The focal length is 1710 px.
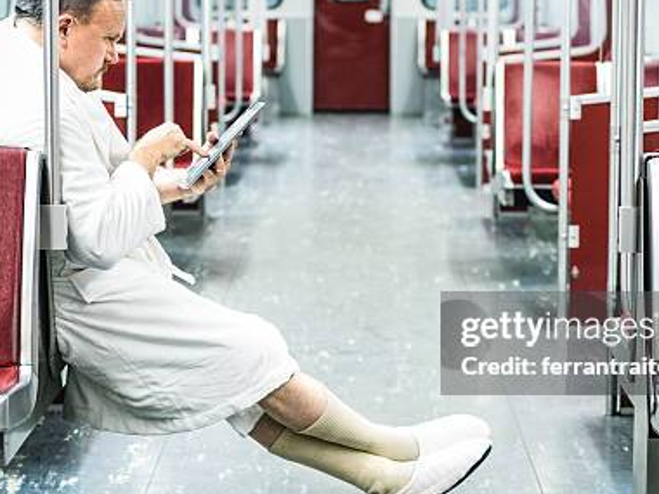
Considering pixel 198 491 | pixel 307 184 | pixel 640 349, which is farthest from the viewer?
pixel 307 184

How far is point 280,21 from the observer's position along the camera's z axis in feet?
53.2

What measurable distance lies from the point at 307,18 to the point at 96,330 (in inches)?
546

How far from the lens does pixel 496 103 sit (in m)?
7.48

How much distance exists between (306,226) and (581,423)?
4.17 metres

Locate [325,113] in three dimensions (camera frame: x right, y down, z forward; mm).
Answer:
(-44, -1340, 17126)

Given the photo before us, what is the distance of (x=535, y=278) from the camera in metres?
7.14

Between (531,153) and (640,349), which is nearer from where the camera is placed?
(640,349)

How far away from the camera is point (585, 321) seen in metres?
5.70

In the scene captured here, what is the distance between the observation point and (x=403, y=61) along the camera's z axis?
55.7 ft

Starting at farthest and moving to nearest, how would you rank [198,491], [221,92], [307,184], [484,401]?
[307,184] > [221,92] > [484,401] > [198,491]

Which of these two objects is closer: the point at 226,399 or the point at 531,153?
the point at 226,399

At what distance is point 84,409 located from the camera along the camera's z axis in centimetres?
348

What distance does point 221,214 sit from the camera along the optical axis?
30.1 ft

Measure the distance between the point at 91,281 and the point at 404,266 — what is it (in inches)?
163

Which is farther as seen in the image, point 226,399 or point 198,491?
point 198,491

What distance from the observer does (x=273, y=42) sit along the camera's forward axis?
16.6 metres

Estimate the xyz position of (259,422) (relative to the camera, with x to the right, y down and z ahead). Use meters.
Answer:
(-0.15, 0.37, 3.59)

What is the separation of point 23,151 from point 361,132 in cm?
1152

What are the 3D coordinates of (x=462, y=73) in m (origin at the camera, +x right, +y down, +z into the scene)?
(0.82, -1.08, 10.59)

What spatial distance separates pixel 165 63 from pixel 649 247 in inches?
152

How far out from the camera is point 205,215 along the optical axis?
8966 mm

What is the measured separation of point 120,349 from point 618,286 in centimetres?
145
